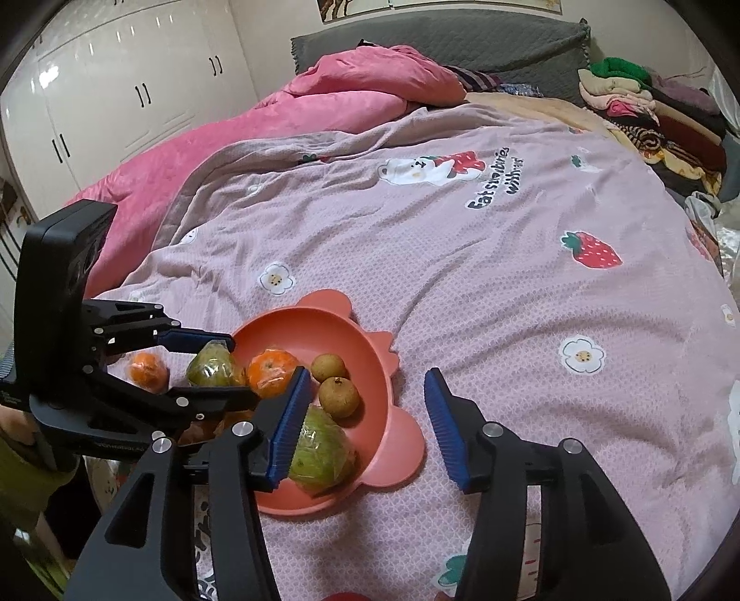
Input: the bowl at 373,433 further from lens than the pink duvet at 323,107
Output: No
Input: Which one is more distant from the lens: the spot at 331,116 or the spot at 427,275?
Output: The spot at 331,116
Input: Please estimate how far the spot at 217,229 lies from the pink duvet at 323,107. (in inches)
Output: 15.6 inches
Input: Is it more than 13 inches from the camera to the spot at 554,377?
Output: No
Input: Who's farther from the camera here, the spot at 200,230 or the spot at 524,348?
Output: The spot at 200,230
